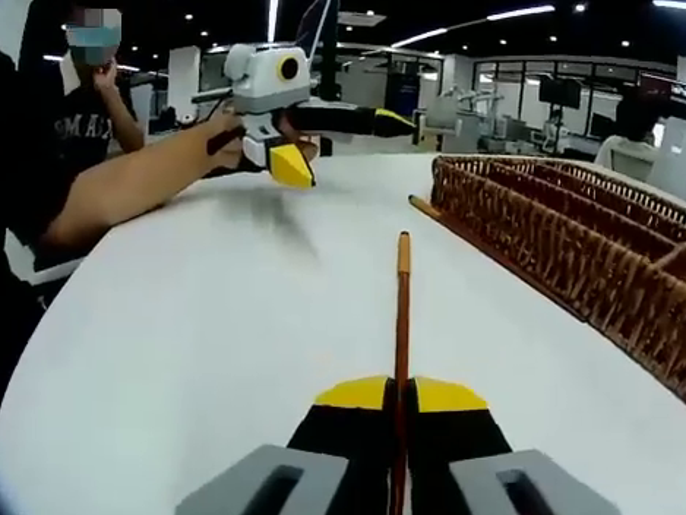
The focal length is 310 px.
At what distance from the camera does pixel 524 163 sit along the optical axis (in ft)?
1.109

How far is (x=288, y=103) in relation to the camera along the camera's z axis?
0.924 ft

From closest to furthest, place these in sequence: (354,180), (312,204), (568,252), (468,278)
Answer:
(568,252)
(468,278)
(312,204)
(354,180)

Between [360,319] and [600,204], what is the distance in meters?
0.298

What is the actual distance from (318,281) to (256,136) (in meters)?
0.153

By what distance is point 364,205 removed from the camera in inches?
13.46

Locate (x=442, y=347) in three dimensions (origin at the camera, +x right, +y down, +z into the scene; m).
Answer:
(0.049, 0.046, 0.146)

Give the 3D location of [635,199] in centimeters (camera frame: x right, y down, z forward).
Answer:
(36.4, -6.9, 25.2)

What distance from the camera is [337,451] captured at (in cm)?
6.5

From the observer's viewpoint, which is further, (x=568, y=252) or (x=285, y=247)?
(x=285, y=247)

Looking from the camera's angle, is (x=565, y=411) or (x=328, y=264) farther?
(x=328, y=264)

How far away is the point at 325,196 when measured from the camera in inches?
14.58

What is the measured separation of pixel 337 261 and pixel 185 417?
153mm

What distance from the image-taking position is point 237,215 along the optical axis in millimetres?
314

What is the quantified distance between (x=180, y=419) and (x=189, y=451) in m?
0.017

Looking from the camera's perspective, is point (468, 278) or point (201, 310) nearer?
point (201, 310)

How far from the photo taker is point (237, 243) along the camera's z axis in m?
0.255

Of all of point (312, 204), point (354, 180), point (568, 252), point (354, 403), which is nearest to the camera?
point (354, 403)

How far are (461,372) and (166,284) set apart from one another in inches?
7.80

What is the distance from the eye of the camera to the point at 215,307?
17.7 centimetres

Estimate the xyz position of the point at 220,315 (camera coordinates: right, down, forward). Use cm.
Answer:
(-7.4, 3.4, 17.0)

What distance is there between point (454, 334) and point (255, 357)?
0.104 meters

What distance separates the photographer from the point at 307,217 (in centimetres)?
30.9
